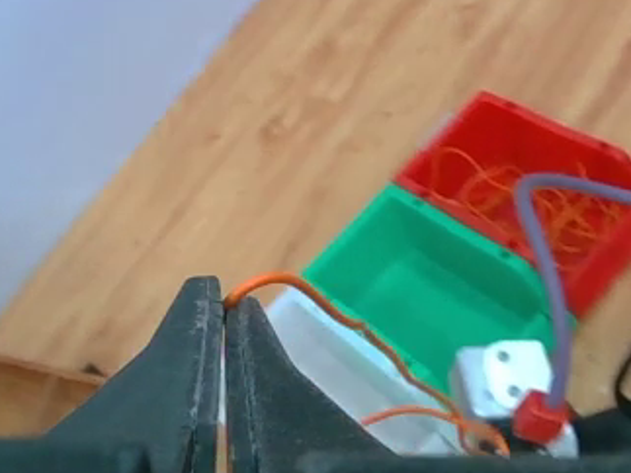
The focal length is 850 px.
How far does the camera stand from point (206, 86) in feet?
3.230

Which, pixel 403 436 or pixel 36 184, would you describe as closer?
pixel 403 436

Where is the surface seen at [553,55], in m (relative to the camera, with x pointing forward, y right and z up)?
(0.854, 0.233, 0.179)

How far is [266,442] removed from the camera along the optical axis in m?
0.081

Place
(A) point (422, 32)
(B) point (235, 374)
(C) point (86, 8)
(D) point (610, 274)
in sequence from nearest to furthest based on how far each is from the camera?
(B) point (235, 374), (D) point (610, 274), (C) point (86, 8), (A) point (422, 32)

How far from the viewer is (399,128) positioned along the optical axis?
0.862 metres

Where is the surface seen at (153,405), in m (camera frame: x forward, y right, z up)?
(0.090, -0.018, -0.018)

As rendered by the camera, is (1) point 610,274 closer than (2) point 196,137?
Yes

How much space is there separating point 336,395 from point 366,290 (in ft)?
0.324

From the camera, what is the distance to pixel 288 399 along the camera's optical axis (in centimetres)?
9.5

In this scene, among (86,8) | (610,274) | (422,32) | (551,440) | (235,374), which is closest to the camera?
(235,374)

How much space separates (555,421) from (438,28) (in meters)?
0.605

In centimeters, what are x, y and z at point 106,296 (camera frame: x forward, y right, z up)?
(85.6, -21.7, -6.1)

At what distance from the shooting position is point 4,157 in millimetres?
826

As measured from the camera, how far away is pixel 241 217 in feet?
2.817

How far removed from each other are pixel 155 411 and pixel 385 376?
0.561m

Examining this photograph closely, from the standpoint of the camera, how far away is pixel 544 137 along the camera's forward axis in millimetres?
719

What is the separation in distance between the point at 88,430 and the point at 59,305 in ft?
2.696

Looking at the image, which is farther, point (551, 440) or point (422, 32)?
point (422, 32)

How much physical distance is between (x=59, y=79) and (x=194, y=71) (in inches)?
7.70

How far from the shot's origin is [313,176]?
86.1 cm

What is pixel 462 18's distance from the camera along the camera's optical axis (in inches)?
36.27

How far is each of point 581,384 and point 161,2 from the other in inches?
23.04
